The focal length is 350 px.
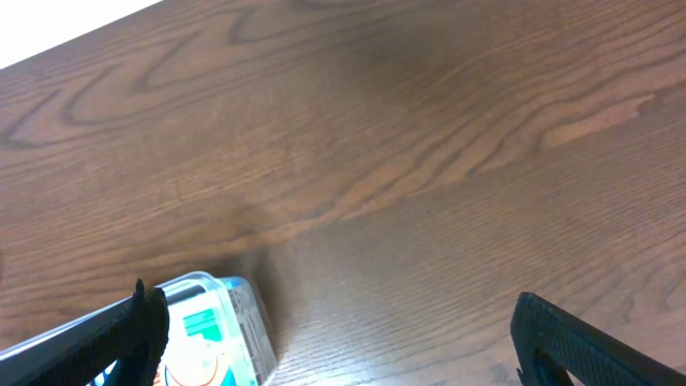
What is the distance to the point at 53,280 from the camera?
0.409 meters

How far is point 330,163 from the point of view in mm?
383

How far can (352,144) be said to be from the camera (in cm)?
38.2

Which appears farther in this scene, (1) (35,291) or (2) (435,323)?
(1) (35,291)

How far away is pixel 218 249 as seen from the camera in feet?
1.269

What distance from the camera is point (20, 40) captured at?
1.478ft

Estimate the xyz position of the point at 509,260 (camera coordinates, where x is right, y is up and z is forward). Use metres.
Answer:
(0.168, -0.068, 0.343)

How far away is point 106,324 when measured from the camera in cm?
7.1

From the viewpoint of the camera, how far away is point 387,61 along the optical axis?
15.36 inches

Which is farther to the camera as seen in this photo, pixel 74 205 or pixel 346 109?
pixel 74 205

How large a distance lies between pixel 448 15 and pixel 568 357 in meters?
0.398

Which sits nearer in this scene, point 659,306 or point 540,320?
point 540,320

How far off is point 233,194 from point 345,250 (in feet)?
0.466

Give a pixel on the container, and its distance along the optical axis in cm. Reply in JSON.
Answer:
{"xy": [245, 311], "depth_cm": 33.0}

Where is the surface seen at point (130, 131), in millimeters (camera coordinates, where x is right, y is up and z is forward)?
(-257, 74, 423)

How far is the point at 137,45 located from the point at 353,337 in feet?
1.440

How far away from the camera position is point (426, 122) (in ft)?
1.228

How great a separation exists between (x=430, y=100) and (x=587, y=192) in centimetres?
18.2
